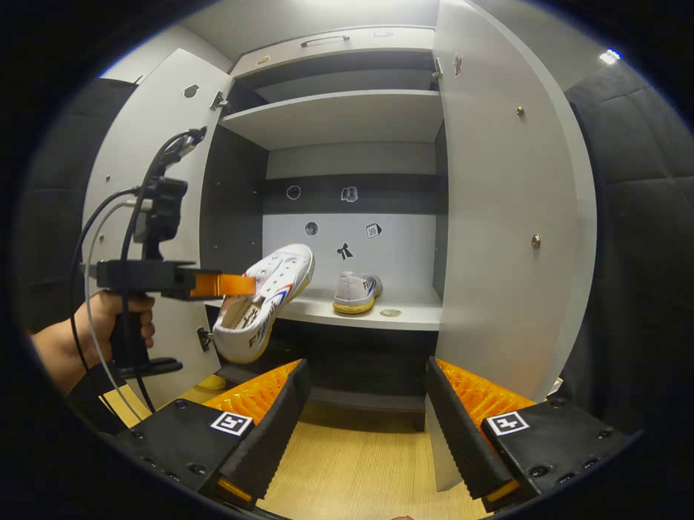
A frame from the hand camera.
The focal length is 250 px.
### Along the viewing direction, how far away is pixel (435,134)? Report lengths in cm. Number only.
47.8

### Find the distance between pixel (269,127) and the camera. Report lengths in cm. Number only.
46.7

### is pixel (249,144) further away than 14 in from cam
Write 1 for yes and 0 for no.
1

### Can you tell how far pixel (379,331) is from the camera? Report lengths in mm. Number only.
582

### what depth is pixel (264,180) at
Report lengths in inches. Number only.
25.2

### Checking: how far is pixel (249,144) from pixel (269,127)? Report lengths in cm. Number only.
10.5

